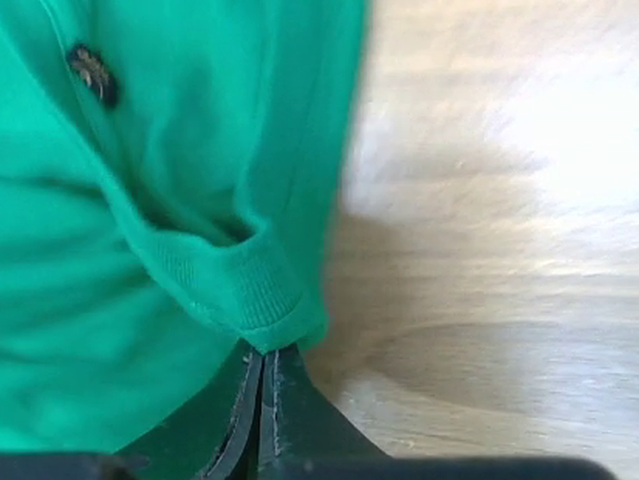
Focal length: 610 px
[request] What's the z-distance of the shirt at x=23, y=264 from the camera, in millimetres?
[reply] 202 mm
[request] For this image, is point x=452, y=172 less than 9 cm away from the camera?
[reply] no
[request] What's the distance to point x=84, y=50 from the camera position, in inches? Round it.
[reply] 8 in
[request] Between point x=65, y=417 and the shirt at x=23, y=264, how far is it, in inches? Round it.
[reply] 2 in
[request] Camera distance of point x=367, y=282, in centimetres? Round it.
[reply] 19 cm
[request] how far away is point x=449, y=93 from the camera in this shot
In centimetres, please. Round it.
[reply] 18 cm
